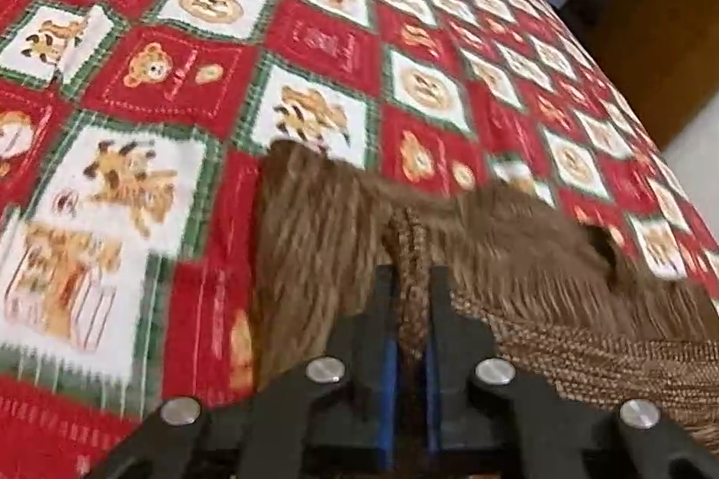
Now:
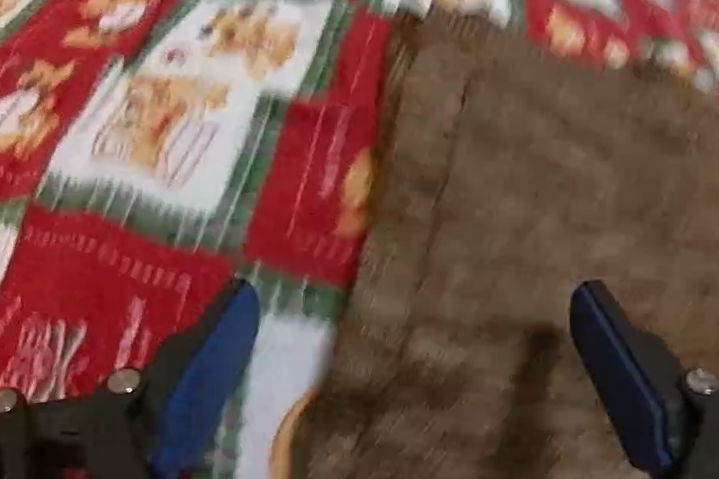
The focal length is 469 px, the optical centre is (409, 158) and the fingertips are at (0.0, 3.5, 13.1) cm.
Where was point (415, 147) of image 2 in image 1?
[286, 304]
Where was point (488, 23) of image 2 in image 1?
[345, 161]
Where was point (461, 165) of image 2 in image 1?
[324, 323]
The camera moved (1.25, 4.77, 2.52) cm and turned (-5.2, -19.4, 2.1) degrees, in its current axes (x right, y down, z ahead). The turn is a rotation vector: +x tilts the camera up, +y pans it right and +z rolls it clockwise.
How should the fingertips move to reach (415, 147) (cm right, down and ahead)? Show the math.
Same point in image 1: (286, 304)
Lens distortion: too large to triangulate
Depth by eye ≈ 14.8 cm
Right of the camera = (x - centre x) · depth / focal length = (415 - 409) · 14.8 / 469 = 0.2 cm
Down from the camera = (y - centre y) · depth / focal length = (147 - 158) · 14.8 / 469 = -0.3 cm
From the fingertips = (right, down, depth) - fingertips = (0.2, -0.3, 14.8) - (0.0, 3.5, 13.1) = (0.2, -3.8, 1.7) cm
Between the fingers? no
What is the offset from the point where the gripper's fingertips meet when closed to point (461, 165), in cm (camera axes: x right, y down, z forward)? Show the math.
Same point in image 1: (324, 323)
Lens distortion: too large to triangulate
Depth by eye ≈ 14.6 cm
Right of the camera = (x - centre x) · depth / focal length = (461 - 409) · 14.6 / 469 = 1.6 cm
Down from the camera = (y - centre y) · depth / focal length = (165 - 158) · 14.6 / 469 = 0.2 cm
From the fingertips = (right, down, depth) - fingertips = (1.6, 0.2, 14.6) - (0.0, 3.5, 13.1) = (1.6, -3.3, 1.5) cm
Between the fingers? no
